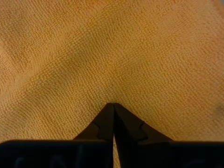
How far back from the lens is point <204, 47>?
Approximately 107 millimeters
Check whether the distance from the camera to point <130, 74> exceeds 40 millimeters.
Yes
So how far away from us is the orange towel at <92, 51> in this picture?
Approximately 109 millimeters
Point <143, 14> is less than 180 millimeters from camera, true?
Yes
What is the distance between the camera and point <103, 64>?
Approximately 109 millimeters
